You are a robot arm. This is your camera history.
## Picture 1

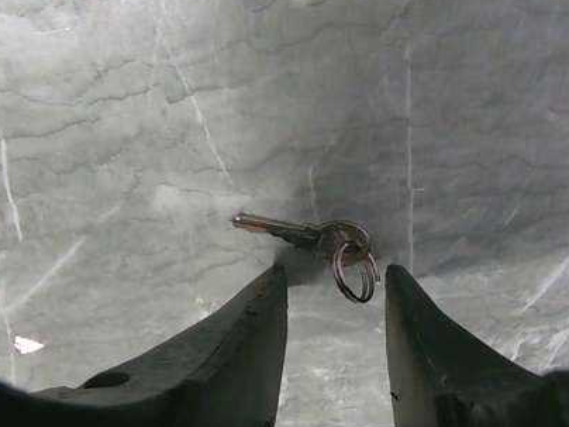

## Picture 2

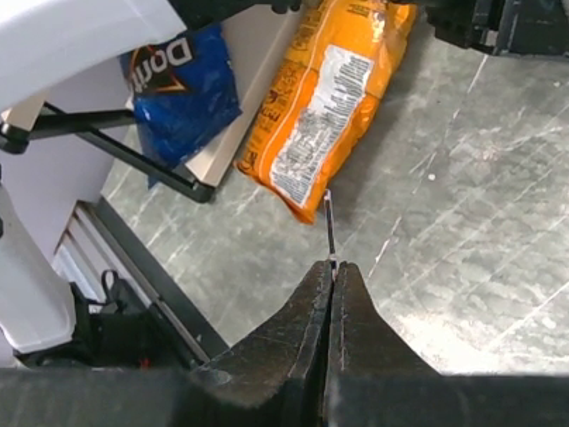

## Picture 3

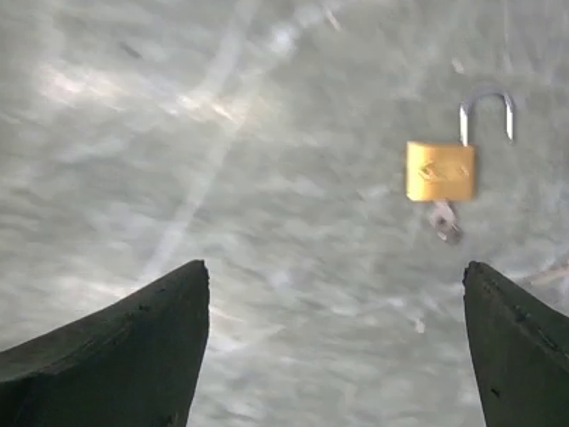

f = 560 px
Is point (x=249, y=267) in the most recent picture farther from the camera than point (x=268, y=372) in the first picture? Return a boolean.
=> True
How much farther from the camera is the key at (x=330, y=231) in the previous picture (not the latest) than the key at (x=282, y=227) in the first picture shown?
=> 37.9 cm
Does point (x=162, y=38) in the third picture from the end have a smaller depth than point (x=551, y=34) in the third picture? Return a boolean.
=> True
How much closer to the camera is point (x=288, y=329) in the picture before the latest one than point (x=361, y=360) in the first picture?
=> 8.5 cm
